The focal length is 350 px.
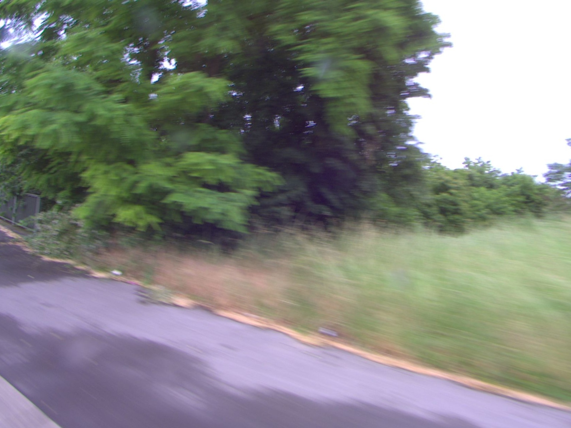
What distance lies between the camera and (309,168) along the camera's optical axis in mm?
8837

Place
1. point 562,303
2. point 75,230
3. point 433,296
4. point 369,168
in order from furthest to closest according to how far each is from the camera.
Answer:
1. point 369,168
2. point 75,230
3. point 433,296
4. point 562,303

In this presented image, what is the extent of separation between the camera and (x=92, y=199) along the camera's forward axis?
22.2 feet

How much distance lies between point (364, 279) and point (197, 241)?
3.39 meters

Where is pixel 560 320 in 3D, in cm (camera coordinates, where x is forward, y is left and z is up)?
(427, -335, -125)

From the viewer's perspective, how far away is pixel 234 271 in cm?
517

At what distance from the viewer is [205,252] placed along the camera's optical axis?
690 centimetres

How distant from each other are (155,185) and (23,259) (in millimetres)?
3441

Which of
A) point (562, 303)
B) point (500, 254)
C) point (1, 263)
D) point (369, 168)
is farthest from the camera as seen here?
point (369, 168)

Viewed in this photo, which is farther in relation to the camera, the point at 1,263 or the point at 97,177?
the point at 1,263

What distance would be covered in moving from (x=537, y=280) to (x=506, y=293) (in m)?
0.93

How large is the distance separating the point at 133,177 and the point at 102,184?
772mm

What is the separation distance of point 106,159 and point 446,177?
532 inches

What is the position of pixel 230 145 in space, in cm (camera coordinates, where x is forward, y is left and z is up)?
(708, 110, 131)

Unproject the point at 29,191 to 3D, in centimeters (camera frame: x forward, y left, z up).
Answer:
(963, 700, 58)

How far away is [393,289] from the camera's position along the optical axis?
5.02 metres

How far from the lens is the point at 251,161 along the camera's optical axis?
26.9 feet

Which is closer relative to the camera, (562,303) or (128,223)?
(562,303)

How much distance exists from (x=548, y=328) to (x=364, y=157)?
5.95 metres

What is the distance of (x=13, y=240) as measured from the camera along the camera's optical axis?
8.38 m

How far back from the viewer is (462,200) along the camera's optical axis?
542 inches

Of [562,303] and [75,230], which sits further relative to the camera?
[75,230]

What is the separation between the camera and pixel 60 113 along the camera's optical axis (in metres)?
5.18
